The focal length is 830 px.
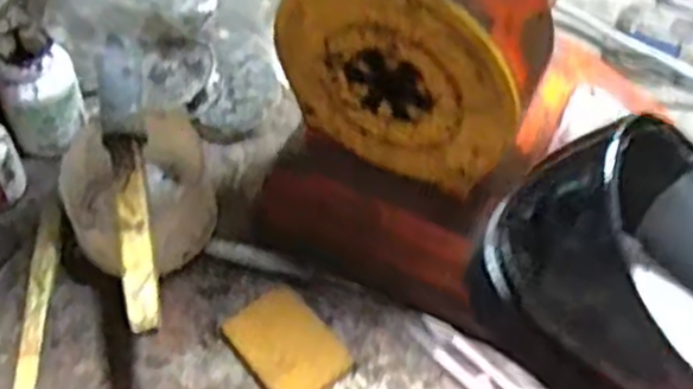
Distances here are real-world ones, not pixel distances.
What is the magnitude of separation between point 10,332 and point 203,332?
116 millimetres

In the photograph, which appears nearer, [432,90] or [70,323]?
[432,90]

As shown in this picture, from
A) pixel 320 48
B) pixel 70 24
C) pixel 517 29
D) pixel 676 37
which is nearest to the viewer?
pixel 517 29

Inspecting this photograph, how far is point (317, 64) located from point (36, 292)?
229 millimetres

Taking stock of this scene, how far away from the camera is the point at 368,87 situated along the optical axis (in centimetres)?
42.4

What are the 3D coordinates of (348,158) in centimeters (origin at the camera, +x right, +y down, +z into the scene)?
(0.1, -2.0, 46.7)

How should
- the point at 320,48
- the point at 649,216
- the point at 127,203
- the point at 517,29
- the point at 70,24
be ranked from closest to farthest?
the point at 649,216
the point at 517,29
the point at 320,48
the point at 127,203
the point at 70,24

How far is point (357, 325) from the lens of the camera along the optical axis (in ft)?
1.716

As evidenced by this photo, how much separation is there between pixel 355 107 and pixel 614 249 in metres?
0.198

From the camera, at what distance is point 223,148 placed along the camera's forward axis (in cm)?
59.6

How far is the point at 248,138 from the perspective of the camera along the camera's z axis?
1.958 ft

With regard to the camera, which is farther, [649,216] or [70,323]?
[70,323]

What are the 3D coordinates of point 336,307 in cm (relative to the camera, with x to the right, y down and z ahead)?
(-0.6, 7.2, 52.9)

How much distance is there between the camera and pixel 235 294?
1.757ft

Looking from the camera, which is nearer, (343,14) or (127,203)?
(343,14)

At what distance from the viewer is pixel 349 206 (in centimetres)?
48.6

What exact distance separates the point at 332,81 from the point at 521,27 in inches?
4.04

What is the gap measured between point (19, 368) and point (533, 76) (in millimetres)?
333

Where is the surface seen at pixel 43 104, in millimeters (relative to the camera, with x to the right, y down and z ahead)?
(-194, -57, 540)

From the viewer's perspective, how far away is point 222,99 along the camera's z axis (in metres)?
0.598

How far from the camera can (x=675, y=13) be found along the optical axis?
648mm

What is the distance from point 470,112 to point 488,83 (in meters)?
0.023

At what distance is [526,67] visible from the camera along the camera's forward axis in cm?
39.1
